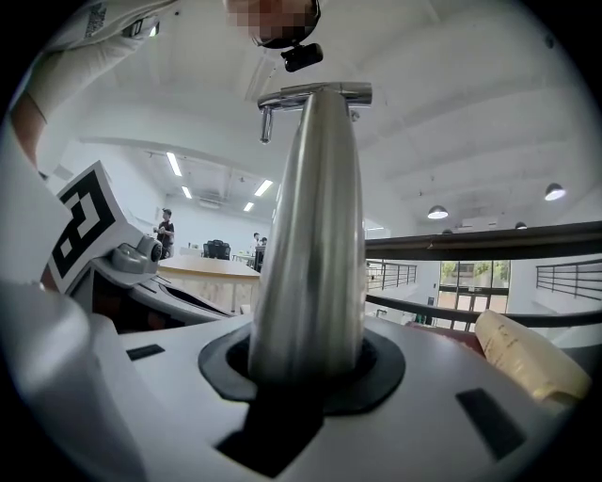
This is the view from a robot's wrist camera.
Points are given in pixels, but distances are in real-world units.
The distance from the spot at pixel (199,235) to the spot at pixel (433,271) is 11.0 m.
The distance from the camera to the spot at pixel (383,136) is 2.6 m.
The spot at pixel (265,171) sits 2.2 m from the camera.
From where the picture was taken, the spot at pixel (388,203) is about 4.6 m away.
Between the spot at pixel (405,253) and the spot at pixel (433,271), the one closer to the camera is the spot at pixel (405,253).
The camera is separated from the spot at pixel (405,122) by 2.1 m.
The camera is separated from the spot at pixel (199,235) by 5.5 m.
